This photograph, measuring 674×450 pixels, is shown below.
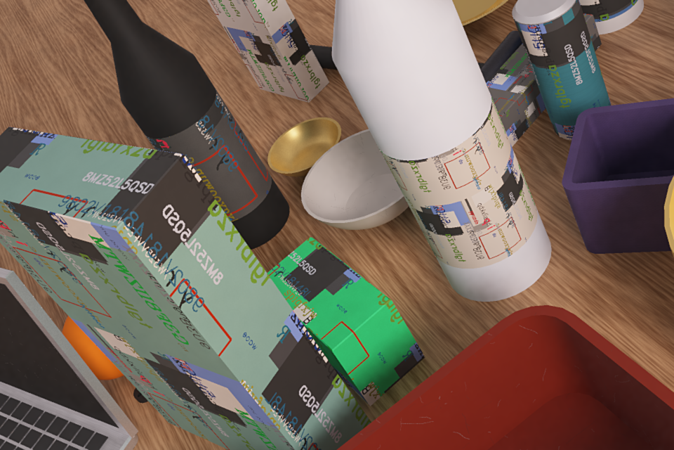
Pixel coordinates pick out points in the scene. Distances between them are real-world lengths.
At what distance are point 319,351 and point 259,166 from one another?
0.297 m

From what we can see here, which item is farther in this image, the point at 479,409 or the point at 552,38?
the point at 552,38

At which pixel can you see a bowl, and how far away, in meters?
(303,146), 1.003 meters

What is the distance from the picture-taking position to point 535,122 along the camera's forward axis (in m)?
0.880

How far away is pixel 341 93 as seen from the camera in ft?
3.460

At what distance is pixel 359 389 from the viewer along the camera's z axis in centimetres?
71.4

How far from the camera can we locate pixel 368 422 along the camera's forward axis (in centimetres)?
70.0

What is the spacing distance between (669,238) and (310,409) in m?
0.258

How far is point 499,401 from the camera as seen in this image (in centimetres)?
63.7

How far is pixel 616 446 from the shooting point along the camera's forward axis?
61.6cm

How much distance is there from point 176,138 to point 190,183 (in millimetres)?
304

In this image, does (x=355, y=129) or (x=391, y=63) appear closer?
(x=391, y=63)

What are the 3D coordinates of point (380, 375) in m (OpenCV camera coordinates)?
(0.032, 0.113, 0.720)

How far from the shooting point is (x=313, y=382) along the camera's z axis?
0.647 metres

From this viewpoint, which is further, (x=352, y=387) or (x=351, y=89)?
(x=352, y=387)

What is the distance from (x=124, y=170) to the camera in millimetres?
549

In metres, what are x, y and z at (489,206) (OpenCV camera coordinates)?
(0.110, -0.013, 0.688)

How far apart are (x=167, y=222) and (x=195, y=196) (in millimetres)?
24

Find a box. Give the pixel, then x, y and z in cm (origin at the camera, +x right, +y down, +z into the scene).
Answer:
(347, 320), at (0.8, 7.0, 69.9)
